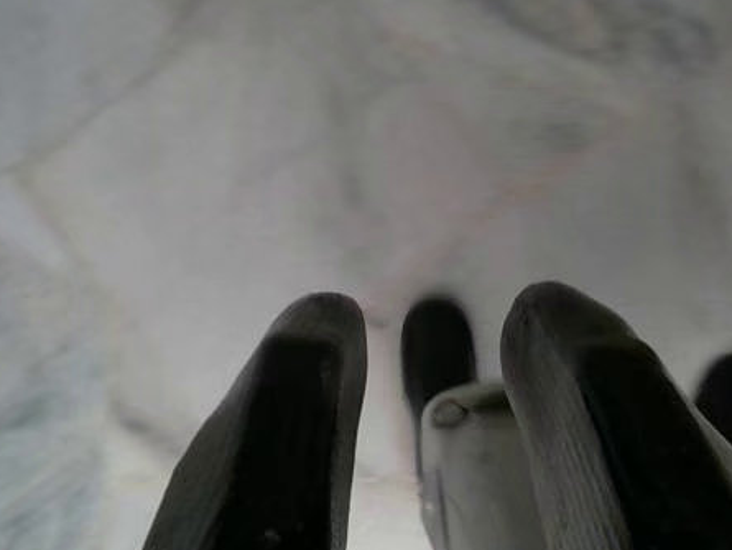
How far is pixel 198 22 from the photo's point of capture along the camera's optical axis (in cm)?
72.4

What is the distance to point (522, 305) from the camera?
3.98 inches

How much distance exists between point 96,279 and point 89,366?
0.292 ft

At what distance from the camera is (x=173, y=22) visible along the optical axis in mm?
735

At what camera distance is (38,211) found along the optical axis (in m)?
0.71

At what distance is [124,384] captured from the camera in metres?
0.69

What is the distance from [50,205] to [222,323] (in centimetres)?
22.1

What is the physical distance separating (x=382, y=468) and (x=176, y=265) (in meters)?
0.29

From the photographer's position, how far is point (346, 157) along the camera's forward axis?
675 millimetres

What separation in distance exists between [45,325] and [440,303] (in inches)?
15.86

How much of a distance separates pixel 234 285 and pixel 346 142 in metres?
0.18

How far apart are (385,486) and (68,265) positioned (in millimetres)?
392

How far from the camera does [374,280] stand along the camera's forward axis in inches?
26.61

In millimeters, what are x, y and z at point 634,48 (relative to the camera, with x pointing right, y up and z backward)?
(278, 234, -685)

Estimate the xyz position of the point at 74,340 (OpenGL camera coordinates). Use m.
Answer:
(-0.296, -0.066, -0.695)

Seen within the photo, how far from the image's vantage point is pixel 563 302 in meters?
0.10

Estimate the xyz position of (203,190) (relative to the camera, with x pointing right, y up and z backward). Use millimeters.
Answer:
(-164, 86, -687)

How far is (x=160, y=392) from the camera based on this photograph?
689 mm
